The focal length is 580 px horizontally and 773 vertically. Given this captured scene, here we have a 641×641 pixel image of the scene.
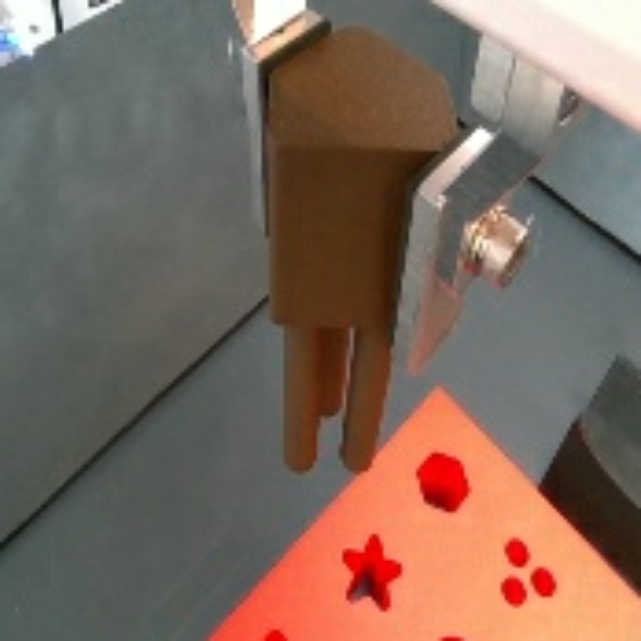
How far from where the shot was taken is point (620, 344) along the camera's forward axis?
19.95 inches

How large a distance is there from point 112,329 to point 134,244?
51 mm

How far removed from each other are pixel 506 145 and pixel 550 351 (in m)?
0.421

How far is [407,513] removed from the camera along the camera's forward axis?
364 millimetres

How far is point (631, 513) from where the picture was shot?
373 mm

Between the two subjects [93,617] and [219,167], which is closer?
[93,617]

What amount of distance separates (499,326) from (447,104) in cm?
39.8

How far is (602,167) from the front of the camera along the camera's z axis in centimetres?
57.3

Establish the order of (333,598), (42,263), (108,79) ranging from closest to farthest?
(333,598), (42,263), (108,79)

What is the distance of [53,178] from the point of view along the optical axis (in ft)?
1.336

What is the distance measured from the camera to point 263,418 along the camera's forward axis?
1.489 ft

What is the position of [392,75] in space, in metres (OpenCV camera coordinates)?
(0.017, -0.044, 0.142)

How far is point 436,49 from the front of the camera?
63.8 cm

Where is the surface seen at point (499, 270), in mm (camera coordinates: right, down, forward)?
(37, -8, 120)

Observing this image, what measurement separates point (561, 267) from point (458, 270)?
1.562 ft

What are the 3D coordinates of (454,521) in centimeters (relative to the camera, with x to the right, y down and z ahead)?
(8.6, 9.6, 36.3)

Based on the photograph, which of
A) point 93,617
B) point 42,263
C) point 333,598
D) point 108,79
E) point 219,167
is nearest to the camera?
point 333,598

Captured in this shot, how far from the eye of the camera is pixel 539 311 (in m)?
0.522

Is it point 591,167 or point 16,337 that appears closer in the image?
point 16,337

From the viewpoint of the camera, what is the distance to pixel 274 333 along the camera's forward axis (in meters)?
0.498

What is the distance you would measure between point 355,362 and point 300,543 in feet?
0.671

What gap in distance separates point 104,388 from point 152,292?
0.066 m

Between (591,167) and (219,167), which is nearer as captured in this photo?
(219,167)
